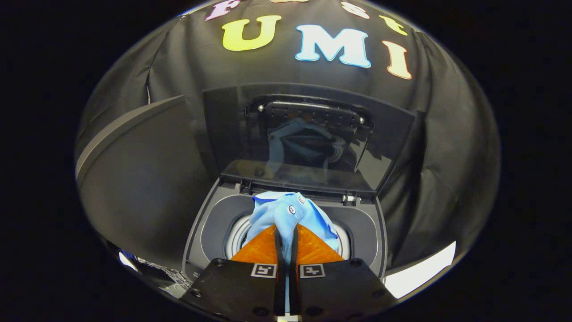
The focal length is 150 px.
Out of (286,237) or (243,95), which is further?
(243,95)

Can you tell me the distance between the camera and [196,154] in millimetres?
300

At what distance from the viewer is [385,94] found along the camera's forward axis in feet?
1.69

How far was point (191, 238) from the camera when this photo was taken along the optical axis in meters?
0.20

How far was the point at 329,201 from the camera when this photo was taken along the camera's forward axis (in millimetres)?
292

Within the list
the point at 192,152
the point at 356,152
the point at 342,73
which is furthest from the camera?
the point at 342,73

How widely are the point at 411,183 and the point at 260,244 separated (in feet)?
3.08

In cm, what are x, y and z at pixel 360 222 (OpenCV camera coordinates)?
(15.1, 13.5, 26.4)

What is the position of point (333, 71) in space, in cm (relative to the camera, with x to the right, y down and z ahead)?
(19.7, -49.3, 50.2)

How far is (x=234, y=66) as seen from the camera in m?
0.52

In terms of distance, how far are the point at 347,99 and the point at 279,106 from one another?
95 millimetres

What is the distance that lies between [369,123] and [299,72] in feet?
1.82

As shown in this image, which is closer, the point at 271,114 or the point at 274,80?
the point at 271,114

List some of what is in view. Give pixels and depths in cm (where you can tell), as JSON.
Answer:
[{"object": "washing machine", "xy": [203, 232], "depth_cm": 22.2}, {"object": "blue shirt", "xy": [286, 212]}]

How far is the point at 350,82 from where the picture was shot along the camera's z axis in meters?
0.52

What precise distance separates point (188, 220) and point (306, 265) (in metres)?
0.34

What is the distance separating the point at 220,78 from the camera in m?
0.55

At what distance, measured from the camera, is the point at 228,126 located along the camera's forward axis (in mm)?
225
